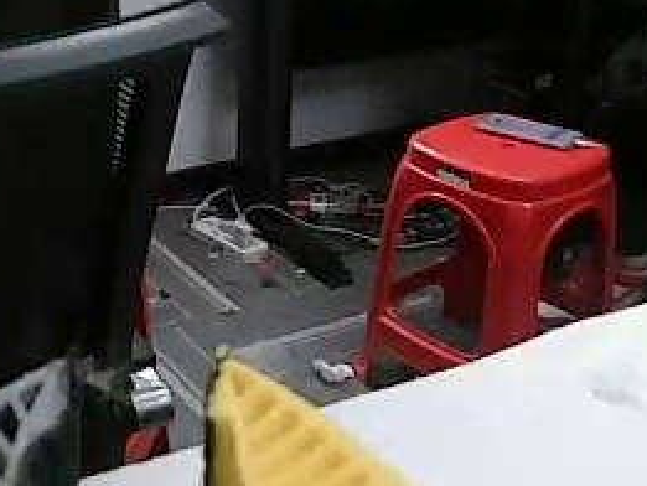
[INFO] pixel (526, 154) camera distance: 1.58 m
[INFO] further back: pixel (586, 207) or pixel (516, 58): pixel (516, 58)
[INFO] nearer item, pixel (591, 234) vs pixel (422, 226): pixel (591, 234)
